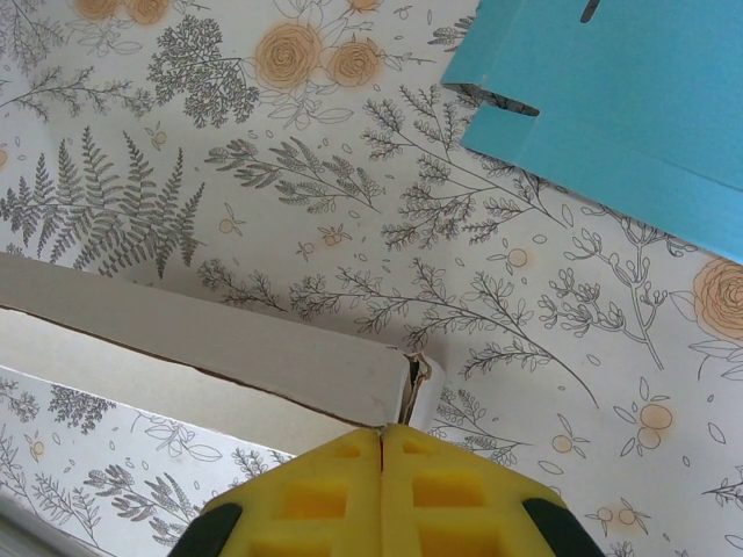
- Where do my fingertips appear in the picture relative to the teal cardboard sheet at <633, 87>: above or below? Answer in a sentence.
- In the picture, the fingertips are below the teal cardboard sheet at <633, 87>.
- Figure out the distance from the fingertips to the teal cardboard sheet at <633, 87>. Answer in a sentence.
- The teal cardboard sheet is located 7.7 inches from the end effector's fingertips.
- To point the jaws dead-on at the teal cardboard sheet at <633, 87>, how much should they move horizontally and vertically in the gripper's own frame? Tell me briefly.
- You'd move 4.5 inches to the right and 2.5 inches up.
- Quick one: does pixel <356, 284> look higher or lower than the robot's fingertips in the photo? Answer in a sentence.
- Pixel <356, 284> is higher in the photo.
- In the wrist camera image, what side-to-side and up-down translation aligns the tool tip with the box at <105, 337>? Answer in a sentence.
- Getting the TCP in line with the box at <105, 337> takes 3.0 inches to the left and 0.1 inches up.
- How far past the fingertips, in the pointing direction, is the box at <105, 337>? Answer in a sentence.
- The along-axis distance from the fingertips to the box at <105, 337> works out to 1.5 inches.
